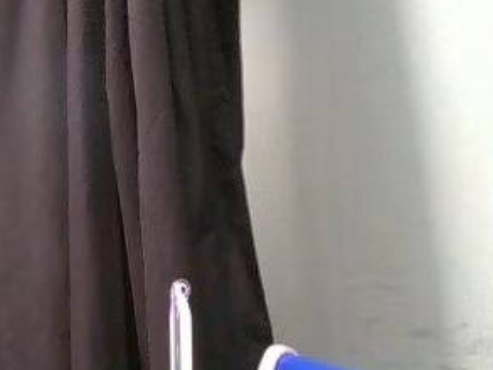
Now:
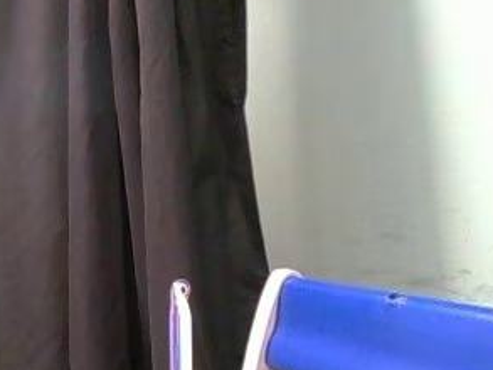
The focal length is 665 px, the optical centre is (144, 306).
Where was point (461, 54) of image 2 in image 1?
[453, 112]
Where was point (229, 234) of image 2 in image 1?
[229, 286]
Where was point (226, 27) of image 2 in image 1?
[222, 84]
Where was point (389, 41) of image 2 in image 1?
[382, 96]
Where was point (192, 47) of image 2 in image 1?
[189, 106]
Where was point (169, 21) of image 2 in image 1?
[165, 82]
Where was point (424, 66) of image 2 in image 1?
[417, 122]
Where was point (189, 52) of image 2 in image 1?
[186, 111]
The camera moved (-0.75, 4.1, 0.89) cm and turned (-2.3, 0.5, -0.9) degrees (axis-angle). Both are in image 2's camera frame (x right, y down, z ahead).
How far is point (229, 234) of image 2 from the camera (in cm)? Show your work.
In image 1: (229, 286)
Lens distortion: small
With the camera's turn undone = (229, 286) rotated by (2.3, -0.5, 0.9) degrees = (224, 261)
Disparity in y = 261 - 234 = 27 px
Pixels from centre = 261 - 306 = -45 px
Depth = (focal length · move down - pixels from centre · move ahead) / disparity = (665 · 4.1 - (-45) · 0.89) / 27 = (2726.5 - (-40.05)) / 27 = 2766.55 / 27 = 102.5 cm
